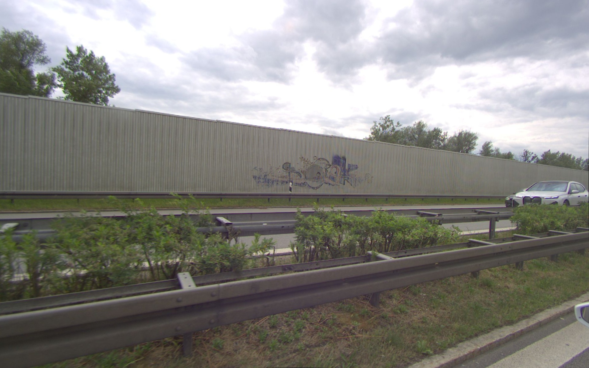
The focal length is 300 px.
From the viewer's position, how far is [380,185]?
77.3 ft

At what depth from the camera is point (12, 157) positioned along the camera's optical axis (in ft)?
41.4

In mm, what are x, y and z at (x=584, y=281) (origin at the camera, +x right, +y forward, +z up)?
(4383, 4604, -1392)

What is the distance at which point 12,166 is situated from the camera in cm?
1260

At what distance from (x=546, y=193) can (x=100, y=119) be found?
22.0m

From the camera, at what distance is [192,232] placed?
123 inches

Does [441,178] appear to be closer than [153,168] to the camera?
No

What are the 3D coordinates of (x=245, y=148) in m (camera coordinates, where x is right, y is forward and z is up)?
(-3.02, 17.74, 2.13)

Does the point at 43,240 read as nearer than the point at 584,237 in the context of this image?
Yes

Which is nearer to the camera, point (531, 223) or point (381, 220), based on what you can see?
point (381, 220)

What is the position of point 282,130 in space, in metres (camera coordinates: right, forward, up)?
(-0.90, 18.96, 3.34)

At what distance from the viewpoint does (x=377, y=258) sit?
315 cm

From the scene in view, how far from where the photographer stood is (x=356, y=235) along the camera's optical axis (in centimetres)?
374

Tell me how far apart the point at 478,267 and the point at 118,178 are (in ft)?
50.4

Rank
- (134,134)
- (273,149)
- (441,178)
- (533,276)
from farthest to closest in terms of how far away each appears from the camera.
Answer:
(441,178) > (273,149) > (134,134) > (533,276)

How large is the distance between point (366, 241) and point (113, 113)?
14668 mm

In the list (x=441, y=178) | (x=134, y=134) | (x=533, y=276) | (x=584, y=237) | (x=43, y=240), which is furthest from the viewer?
(x=441, y=178)

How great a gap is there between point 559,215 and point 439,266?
228 inches

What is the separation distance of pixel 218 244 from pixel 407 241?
2550mm

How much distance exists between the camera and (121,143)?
1453cm

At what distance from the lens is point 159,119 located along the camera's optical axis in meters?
15.3

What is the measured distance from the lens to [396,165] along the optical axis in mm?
24435

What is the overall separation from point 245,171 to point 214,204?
3.67 metres
